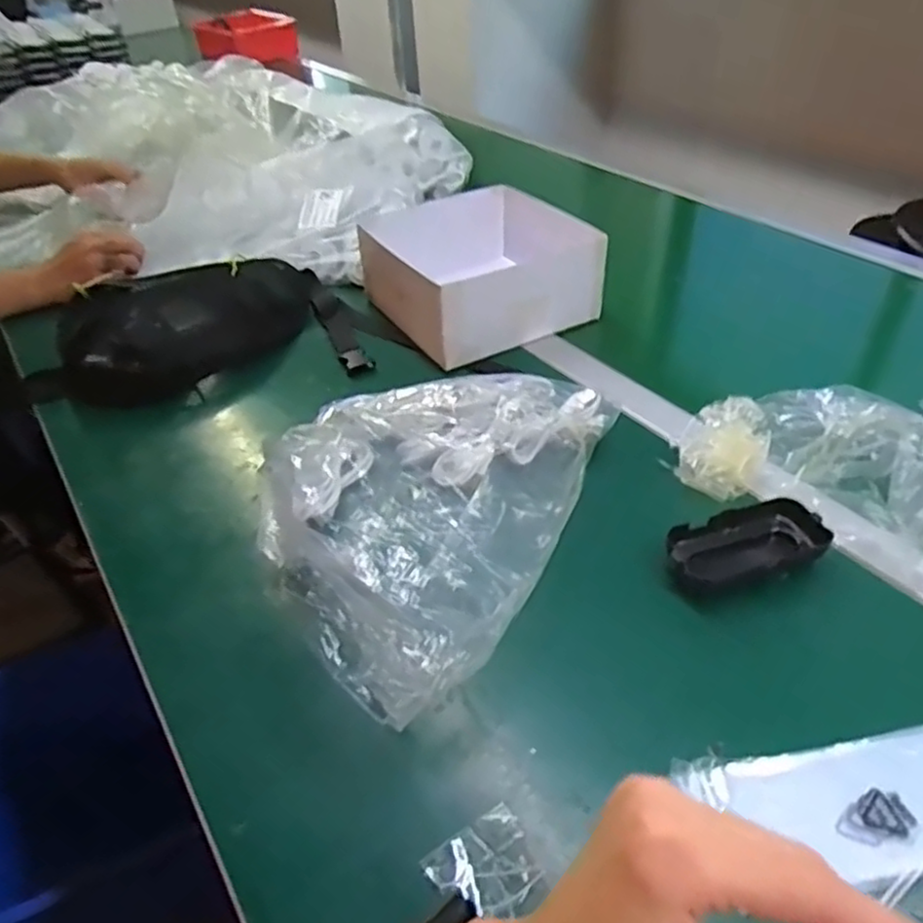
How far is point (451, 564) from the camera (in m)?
0.467
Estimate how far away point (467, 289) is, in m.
0.750
